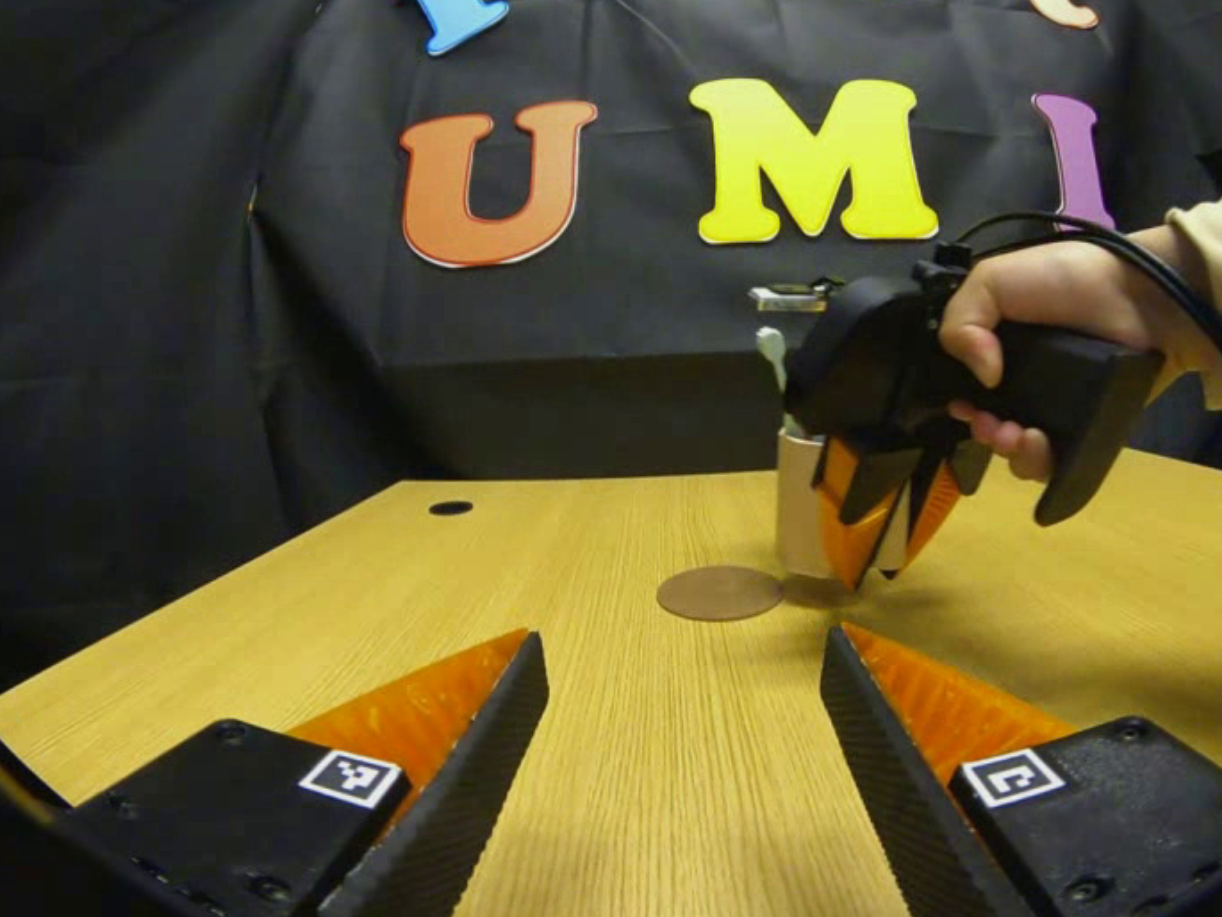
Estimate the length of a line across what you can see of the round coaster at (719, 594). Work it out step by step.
Actual size ≈ 8.9 cm
Edge pixels: (657, 593), (782, 593)
Apparent size = 782 - 657 = 125 px
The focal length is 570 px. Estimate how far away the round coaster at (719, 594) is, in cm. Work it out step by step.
Distance from the camera = focal length × actual size / apparent size = 570 × 8.9 / 125 = 40.6 cm
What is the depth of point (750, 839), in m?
0.156
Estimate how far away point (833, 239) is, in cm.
73.0
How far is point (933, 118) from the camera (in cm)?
71.9
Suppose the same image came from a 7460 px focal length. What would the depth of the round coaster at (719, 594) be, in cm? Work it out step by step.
Distance from the camera = focal length × actual size / apparent size = 7460 × 8.9 / 125 = 531.2 cm
